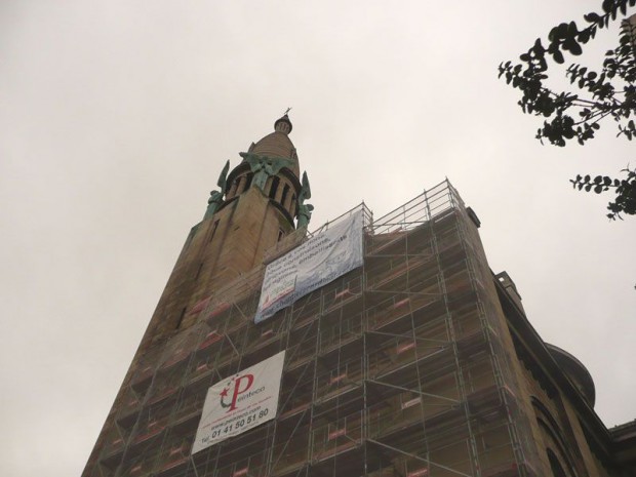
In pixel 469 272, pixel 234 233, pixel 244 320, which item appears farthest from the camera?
pixel 234 233

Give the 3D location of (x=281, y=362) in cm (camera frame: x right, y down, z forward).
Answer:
(-113, 387, 1934)

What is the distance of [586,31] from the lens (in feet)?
23.9

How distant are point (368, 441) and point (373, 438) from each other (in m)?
0.32

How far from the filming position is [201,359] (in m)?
24.5

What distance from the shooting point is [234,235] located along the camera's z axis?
36.5m

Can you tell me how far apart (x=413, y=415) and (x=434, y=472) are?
5.86 ft

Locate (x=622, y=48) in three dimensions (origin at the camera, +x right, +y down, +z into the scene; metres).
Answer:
(4.16, -2.60, 8.49)

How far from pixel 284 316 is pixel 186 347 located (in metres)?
6.12

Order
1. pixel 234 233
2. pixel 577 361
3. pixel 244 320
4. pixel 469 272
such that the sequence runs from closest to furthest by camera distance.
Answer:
1. pixel 469 272
2. pixel 244 320
3. pixel 577 361
4. pixel 234 233

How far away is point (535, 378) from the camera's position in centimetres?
2075

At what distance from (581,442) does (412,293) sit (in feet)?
26.2

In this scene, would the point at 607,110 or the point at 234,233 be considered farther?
the point at 234,233

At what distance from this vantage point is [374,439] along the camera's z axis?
14.6 metres

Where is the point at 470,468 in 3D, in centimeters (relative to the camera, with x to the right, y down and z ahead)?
(325, 490, 1325)

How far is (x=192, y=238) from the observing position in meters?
41.0

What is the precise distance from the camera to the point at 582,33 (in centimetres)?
732

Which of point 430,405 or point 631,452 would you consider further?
point 631,452

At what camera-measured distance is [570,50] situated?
743 centimetres

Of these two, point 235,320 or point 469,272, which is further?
point 235,320

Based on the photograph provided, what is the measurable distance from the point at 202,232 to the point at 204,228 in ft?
1.79

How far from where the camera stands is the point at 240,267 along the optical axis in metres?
33.7

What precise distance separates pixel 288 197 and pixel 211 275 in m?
13.7
